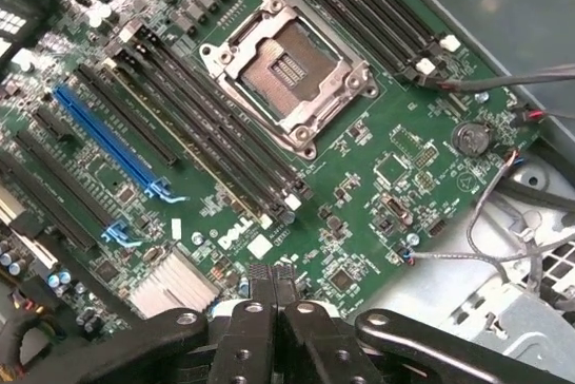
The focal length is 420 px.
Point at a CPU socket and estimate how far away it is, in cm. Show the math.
Location: (284, 65)
Opposite edges: (242, 24), (335, 115)
Apparent span = √((335 − 242)² + (115 − 24)²) = 130 px
Physical span ≈ 8.3 cm
Depth = focal length × physical span / apparent span = 420 × 8.3 / 130 = 26.8 cm
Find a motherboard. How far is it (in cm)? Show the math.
Location: (214, 120)
Opposite edges: (75, 0), (377, 290)
Apparent span = √((377 − 75)² + (290 − 0)²) = 419 px
Physical span ≈ 27.9 cm
Depth = focal length × physical span / apparent span = 420 × 27.9 / 419 = 28.0 cm
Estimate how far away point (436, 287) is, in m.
0.284
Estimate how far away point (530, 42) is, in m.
0.218
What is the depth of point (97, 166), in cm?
28.1
